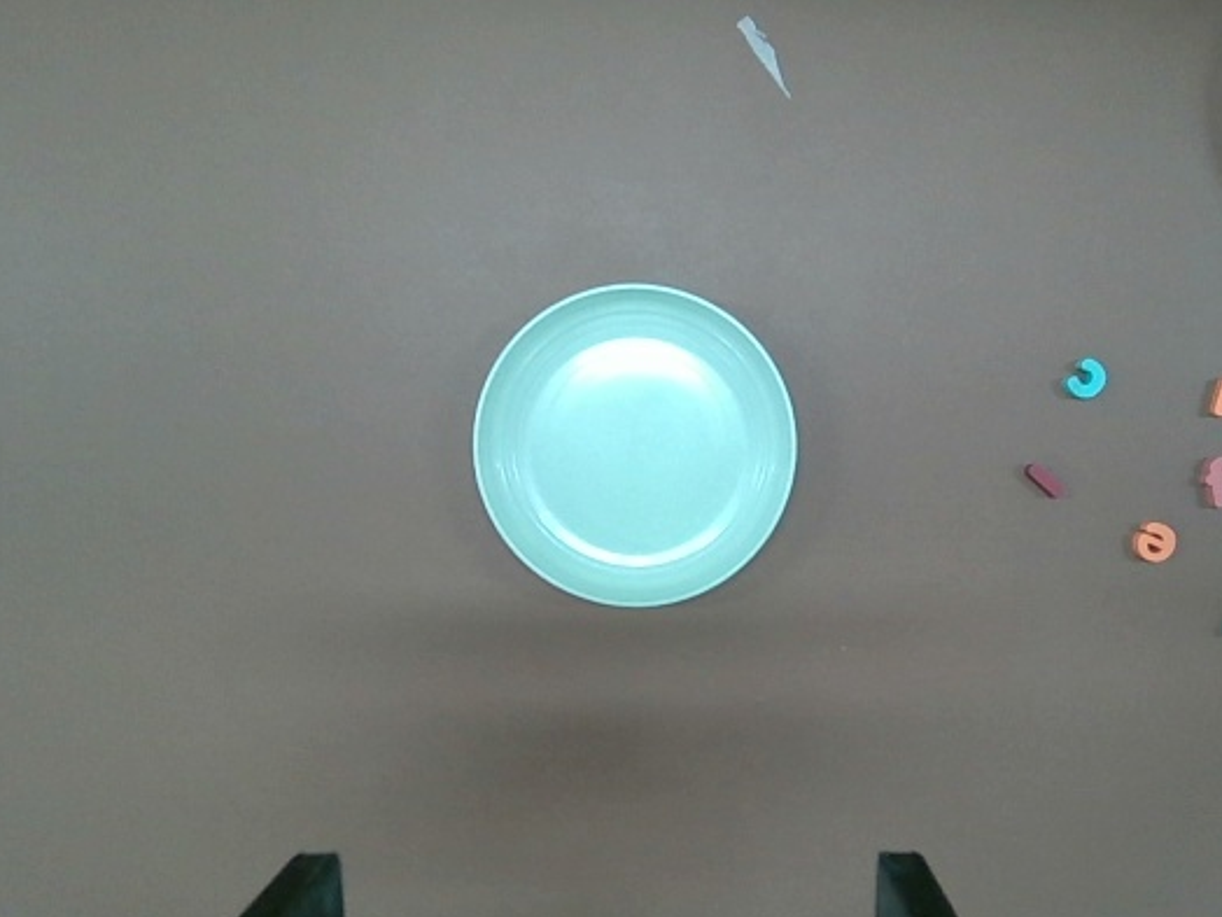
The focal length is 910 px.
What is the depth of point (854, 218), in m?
0.563
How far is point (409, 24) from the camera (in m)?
0.540
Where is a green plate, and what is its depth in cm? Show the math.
Location: (633, 414)
Endpoints: (474, 445), (794, 445)
Size in pixels = 794 − 474 = 320 px
Real size ≈ 19.6 cm
Depth = focal length × real size / size in pixels = 910 × 19.6 / 320 = 55.7 cm
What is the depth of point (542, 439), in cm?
56.8
